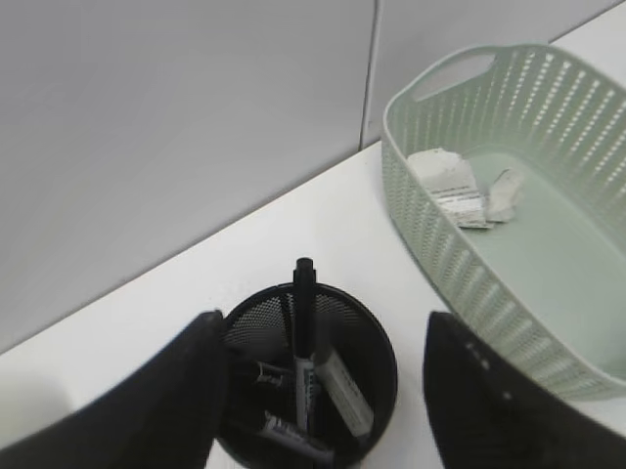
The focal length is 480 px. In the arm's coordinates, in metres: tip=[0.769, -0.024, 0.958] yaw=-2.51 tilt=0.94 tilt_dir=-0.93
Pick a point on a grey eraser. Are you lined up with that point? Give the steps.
Grey eraser: pixel (344, 392)
Spot straight below the gripper: (323, 427)
Offset right in the picture: about 0.009 m
Offset up in the picture: about 0.012 m
Picture right, in the arm's axes = (cos(yaw), sin(yaw)) = (cos(-2.51), sin(-2.51)) = (-0.807, -0.590)
Picture up, in the arm's axes = (-sin(yaw), cos(yaw)) = (0.590, -0.807)
Move = offset right * picture right + offset up * picture up = 0.009 * (-0.807, -0.590) + 0.012 * (0.590, -0.807) = (0.000, -0.015) m
Target = tip + move = (0.769, -0.024) + (0.000, -0.015) = (0.769, -0.039) m
Distance to move = sqrt(0.000^2 + (-0.015)^2) = 0.015 m
Lined up (within 0.02 m)? 0.015 < 0.02, so yes
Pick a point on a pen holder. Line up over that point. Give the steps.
Pen holder: pixel (377, 336)
Spot straight below the gripper: (323, 427)
Offset right in the picture: about 0.023 m
Offset up in the picture: about 0.035 m
Picture right, in the arm's axes = (cos(yaw), sin(yaw)) = (cos(-2.51), sin(-2.51)) = (-0.807, -0.590)
Picture up, in the arm's axes = (-sin(yaw), cos(yaw)) = (0.590, -0.807)
Move = offset right * picture right + offset up * picture up = 0.023 * (-0.807, -0.590) + 0.035 * (0.590, -0.807) = (0.002, -0.042) m
Target = tip + move = (0.769, -0.024) + (0.002, -0.042) = (0.771, -0.066) m
Distance to move = sqrt(0.002^2 + (-0.042)^2) = 0.042 m
Lined up before moving (within 0.02 m)? 0.042 >= 0.02, so no
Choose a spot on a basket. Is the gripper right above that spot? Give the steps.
Basket: pixel (547, 303)
Spot straight below the gripper: (323, 427)
Offset right in the picture: about 0.148 m
Offset up in the picture: about 0.091 m
Picture right, in the arm's axes = (cos(yaw), sin(yaw)) = (cos(-2.51), sin(-2.51)) = (-0.807, -0.590)
Picture up, in the arm's axes = (-sin(yaw), cos(yaw)) = (0.590, -0.807)
Move = offset right * picture right + offset up * picture up = 0.148 * (-0.807, -0.590) + 0.091 * (0.590, -0.807) = (-0.066, -0.161) m
Target = tip + move = (0.769, -0.024) + (-0.066, -0.161) = (0.703, -0.185) m
Distance to move = sqrt((-0.066)^2 + (-0.161)^2) = 0.174 m
Lined up (within 0.02 m)? 0.174 >= 0.02, so no
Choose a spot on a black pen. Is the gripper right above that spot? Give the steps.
Black pen: pixel (302, 332)
Spot straight below the gripper: (323, 427)
Offset right in the picture: about -0.009 m
Offset up in the picture: about 0.037 m
Picture right, in the arm's axes = (cos(yaw), sin(yaw)) = (cos(-2.51), sin(-2.51)) = (-0.807, -0.590)
Picture up, in the arm's axes = (-sin(yaw), cos(yaw)) = (0.590, -0.807)
Move = offset right * picture right + offset up * picture up = -0.009 * (-0.807, -0.590) + 0.037 * (0.590, -0.807) = (0.029, -0.025) m
Target = tip + move = (0.769, -0.024) + (0.029, -0.025) = (0.798, -0.049) m
Distance to move = sqrt(0.029^2 + (-0.025)^2) = 0.038 m
Lined up (within 0.02 m)? 0.038 >= 0.02, so no
